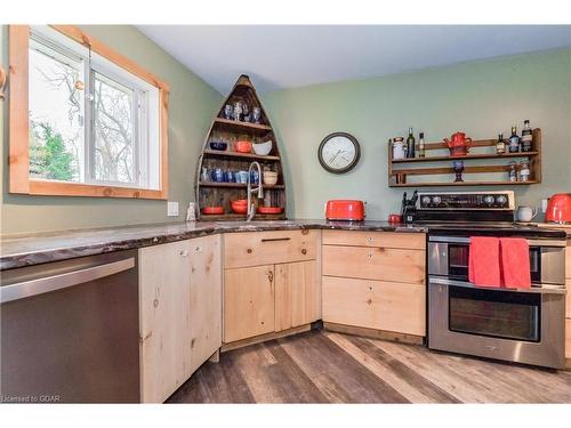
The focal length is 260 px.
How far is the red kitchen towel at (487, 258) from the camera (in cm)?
169.2
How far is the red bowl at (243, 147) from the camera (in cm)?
256.6
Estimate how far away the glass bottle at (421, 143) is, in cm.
241.8
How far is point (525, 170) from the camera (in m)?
2.141
